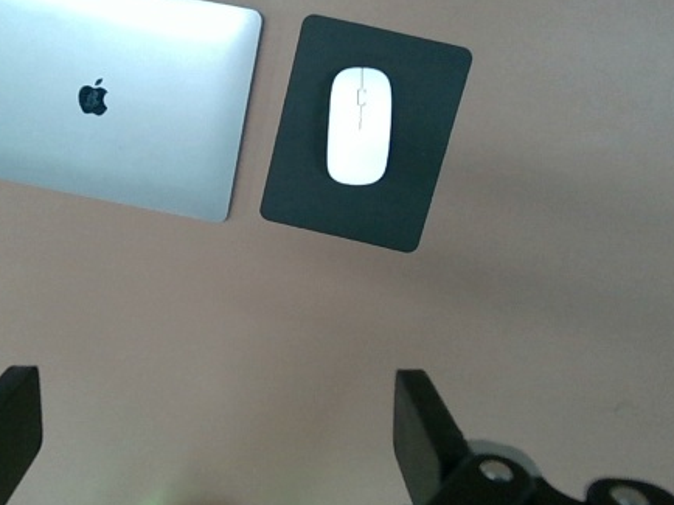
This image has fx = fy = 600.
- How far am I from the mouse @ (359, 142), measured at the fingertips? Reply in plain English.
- The mouse @ (359, 142) sits 42.4 centimeters from the gripper's fingertips.
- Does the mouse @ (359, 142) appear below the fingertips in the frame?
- No.
